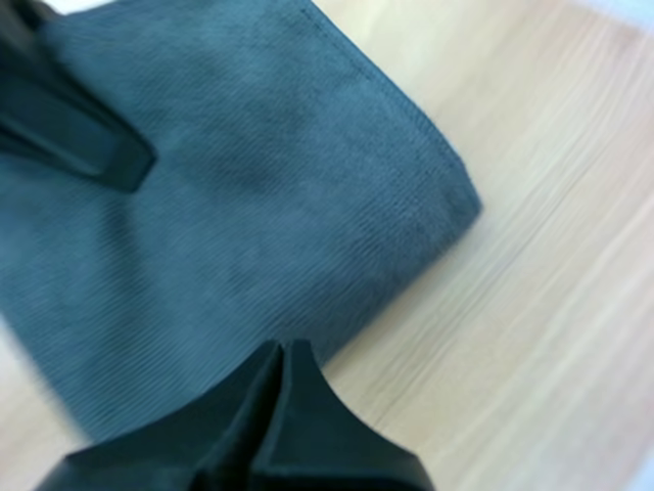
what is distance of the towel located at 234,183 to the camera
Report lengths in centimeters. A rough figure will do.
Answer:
14 centimeters
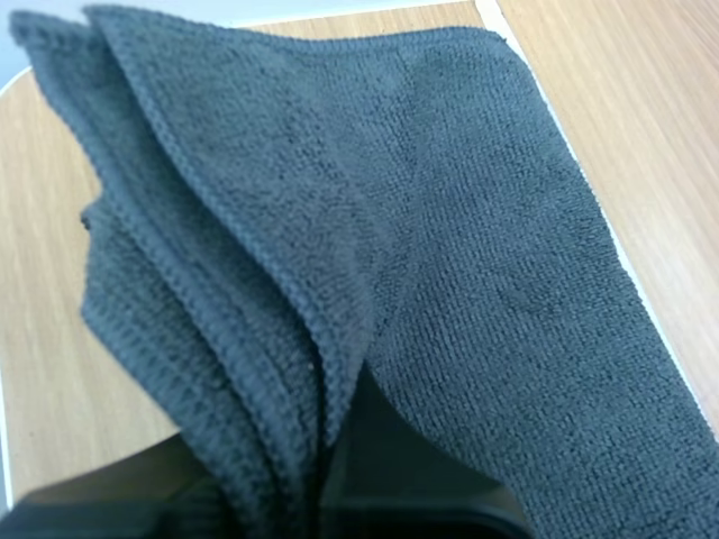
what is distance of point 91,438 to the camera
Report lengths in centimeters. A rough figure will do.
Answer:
13 centimeters
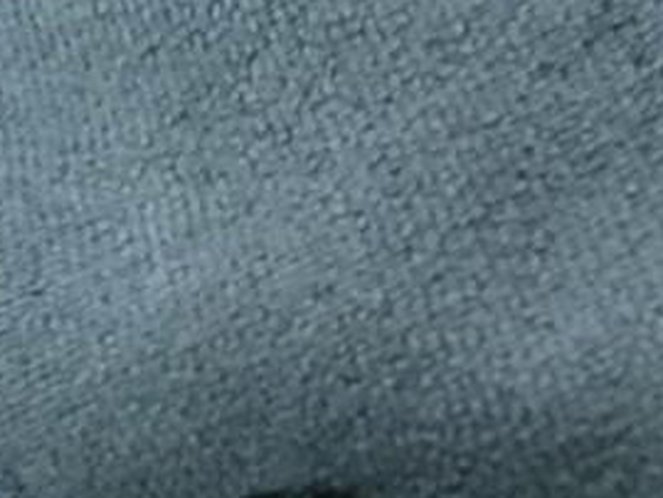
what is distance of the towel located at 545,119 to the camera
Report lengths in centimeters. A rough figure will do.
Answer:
11 centimeters
